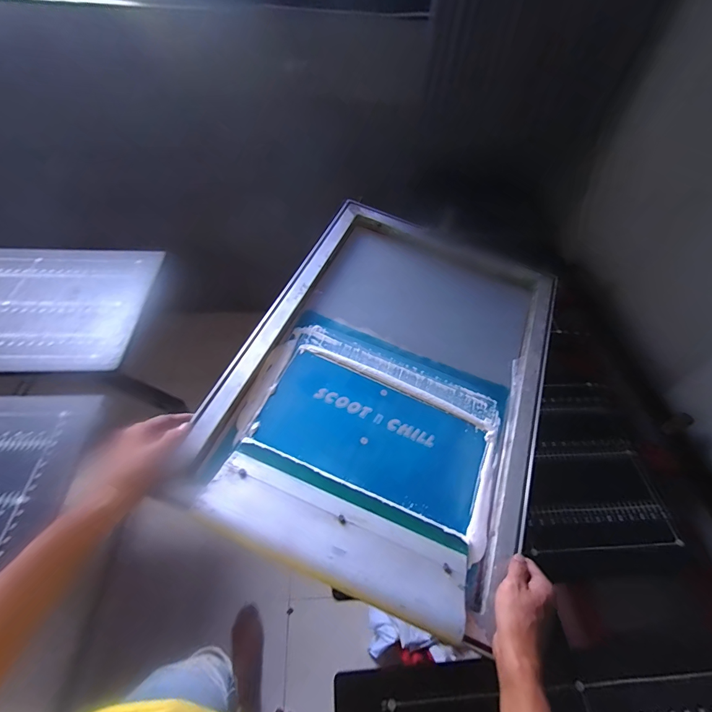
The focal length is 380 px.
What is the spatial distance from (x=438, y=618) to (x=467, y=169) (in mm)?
1097

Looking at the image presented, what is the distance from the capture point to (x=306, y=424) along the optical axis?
0.561 meters

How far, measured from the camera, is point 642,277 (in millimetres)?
914

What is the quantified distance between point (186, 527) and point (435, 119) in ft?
4.553

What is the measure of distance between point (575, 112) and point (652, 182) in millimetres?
265

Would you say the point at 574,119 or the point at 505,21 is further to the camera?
the point at 574,119

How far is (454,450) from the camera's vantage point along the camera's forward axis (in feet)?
1.865

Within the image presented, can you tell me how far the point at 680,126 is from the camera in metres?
0.869

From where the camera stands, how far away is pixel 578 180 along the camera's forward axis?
41.00 inches

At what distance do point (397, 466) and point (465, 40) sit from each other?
99.4cm

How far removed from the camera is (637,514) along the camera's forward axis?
0.633 metres

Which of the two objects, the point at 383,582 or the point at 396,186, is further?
the point at 396,186

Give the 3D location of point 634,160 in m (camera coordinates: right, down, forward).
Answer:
(0.706, -0.494, 0.950)

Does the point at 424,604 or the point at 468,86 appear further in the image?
the point at 468,86

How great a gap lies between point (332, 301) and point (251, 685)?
108.2 centimetres

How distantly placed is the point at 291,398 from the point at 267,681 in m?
0.963

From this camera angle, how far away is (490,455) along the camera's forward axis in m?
0.570

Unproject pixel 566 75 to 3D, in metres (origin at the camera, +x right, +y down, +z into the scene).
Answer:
(0.513, -0.683, 0.913)

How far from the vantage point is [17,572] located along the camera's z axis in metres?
0.354

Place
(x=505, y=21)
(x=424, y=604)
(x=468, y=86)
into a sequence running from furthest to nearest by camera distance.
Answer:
1. (x=468, y=86)
2. (x=505, y=21)
3. (x=424, y=604)

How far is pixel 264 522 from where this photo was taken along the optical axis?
1.438 feet

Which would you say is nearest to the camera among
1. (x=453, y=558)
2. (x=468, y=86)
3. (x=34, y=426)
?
(x=453, y=558)

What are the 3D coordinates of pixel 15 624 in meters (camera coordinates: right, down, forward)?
(-0.314, 0.248, 0.347)
